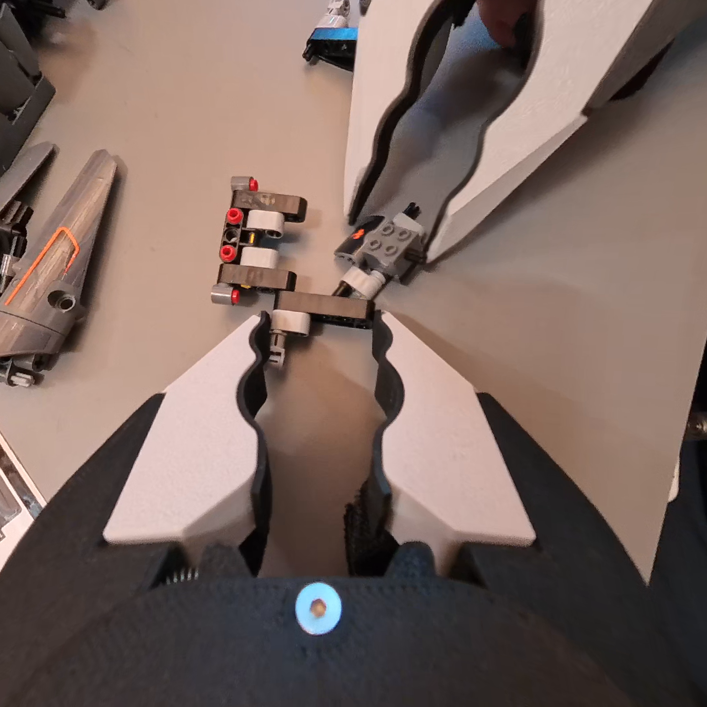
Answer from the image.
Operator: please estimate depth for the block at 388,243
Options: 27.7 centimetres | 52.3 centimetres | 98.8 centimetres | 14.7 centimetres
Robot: 14.7 centimetres
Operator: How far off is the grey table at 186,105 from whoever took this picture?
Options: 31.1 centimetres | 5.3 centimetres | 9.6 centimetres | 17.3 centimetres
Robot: 17.3 centimetres
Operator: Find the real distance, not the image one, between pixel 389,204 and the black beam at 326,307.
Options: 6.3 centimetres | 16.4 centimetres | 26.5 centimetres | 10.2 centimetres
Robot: 6.3 centimetres
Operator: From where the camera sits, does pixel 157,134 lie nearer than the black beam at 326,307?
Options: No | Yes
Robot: No
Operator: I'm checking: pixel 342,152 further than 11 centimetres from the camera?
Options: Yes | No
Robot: Yes
